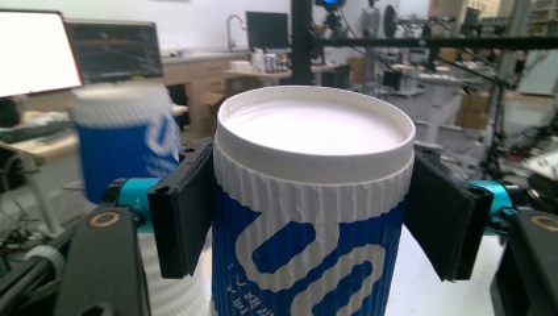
The depth of pixel (461, 86) is 56.9 in.
From where the picture was taken, pixel (49, 16) is about 51.8 in away.
For pixel (248, 194) versus pixel (113, 153), closer to the camera is pixel (248, 194).
Measured from the camera, the farther of pixel (284, 59) and pixel (233, 240) is pixel (284, 59).
